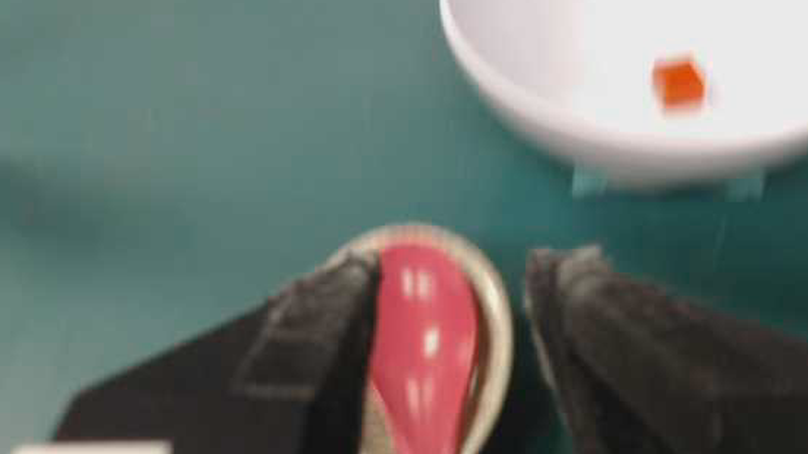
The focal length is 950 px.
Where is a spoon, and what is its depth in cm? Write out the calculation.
Pixel: (425, 328)
Endpoints: (378, 394), (463, 401)
Span in the image = sqrt((463 - 378)^2 + (401 - 394)^2) = 85 px
True span ≈ 2.6 cm
Distance = focal length * true span / span in the image = 950 * 2.6 / 85 = 29.1 cm
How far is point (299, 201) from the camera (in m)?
0.35
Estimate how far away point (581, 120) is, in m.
0.27
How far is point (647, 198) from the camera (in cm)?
33.6
